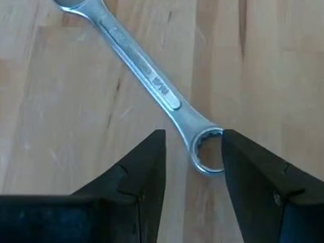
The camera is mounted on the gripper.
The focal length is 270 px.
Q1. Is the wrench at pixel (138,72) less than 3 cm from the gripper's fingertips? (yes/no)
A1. no

